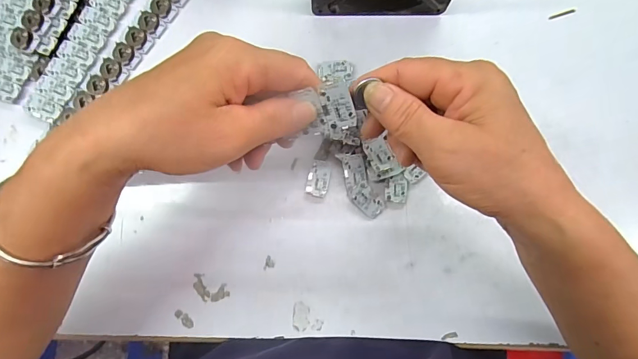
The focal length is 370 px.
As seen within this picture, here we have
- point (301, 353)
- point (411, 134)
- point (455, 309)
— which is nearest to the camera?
point (411, 134)

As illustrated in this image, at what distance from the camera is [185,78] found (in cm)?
17.9

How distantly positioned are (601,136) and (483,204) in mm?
212

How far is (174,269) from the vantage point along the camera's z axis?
12.14 inches

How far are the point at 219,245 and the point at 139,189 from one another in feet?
0.283

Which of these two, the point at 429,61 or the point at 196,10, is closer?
the point at 429,61

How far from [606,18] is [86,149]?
0.421 meters

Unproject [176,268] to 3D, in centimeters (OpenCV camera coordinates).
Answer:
(-11.8, 7.4, 30.8)

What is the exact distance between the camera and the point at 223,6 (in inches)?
13.67

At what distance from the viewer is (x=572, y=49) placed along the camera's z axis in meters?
0.334

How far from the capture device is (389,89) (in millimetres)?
205

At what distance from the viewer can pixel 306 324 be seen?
0.299m

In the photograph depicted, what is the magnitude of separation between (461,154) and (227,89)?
120mm

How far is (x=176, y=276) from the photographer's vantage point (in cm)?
30.8

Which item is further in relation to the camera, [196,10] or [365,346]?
[196,10]

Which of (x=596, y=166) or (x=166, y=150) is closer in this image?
(x=166, y=150)

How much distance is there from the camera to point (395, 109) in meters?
0.201

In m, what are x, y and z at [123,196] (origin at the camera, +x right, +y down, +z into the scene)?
(-0.166, 0.014, 0.316)

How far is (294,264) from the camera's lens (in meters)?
0.307

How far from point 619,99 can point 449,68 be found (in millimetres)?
232

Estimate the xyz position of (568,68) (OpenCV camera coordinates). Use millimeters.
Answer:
(220, -98, 329)

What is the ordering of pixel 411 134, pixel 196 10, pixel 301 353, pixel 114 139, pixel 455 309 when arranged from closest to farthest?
pixel 114 139
pixel 411 134
pixel 301 353
pixel 455 309
pixel 196 10

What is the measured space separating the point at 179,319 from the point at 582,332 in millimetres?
282
